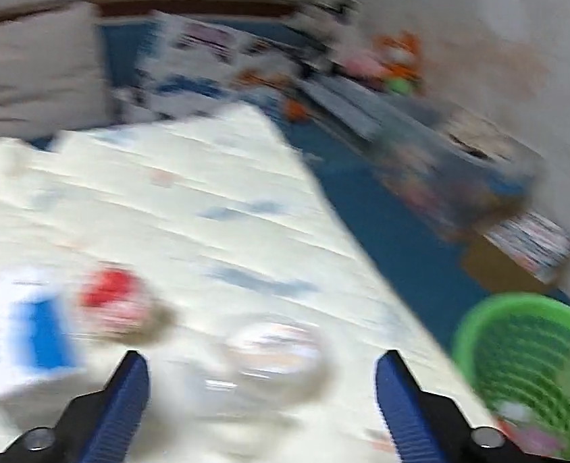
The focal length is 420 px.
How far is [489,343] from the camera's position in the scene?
1.440ft

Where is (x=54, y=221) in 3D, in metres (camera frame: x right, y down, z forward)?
(-0.230, -0.012, 0.371)

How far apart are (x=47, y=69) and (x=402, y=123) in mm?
1175

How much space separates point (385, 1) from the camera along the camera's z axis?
1.431 meters

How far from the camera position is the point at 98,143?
1.625 feet

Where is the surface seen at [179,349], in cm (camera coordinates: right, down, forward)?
(-7.3, 8.2, 27.4)

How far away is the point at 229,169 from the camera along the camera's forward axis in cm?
49.3

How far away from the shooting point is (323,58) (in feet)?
5.066

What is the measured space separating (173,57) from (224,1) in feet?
1.984

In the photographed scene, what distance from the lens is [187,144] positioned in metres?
0.525

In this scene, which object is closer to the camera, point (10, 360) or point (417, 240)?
point (10, 360)

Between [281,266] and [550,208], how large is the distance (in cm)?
93.4

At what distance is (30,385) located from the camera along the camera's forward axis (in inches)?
4.78

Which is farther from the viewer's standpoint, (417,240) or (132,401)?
(417,240)

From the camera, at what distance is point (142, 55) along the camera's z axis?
1401 mm

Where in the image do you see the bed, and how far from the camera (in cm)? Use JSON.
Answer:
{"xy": [193, 211], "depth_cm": 41.6}

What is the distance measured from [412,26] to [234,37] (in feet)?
2.194

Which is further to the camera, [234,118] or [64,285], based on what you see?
[234,118]

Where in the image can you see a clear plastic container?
[271,360]
